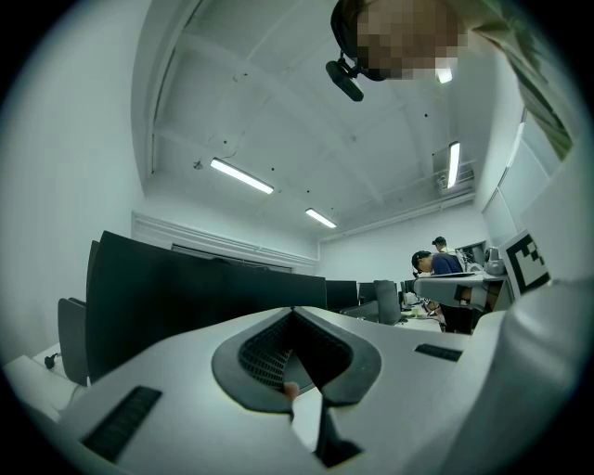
the spot at (x=205, y=220) range from camera: 2.88 m
closest to lens, the spot at (x=367, y=131) or the spot at (x=296, y=237): the spot at (x=367, y=131)
the spot at (x=224, y=116) range from camera: 1.67 m
the spot at (x=329, y=117) observed depth: 1.76 m
distance from camera to the spot at (x=347, y=275): 4.25 m
camera-to-spot at (x=389, y=144) distance: 2.04 m
distance between the spot at (x=224, y=116) and the spot at (x=347, y=275): 4.94 m
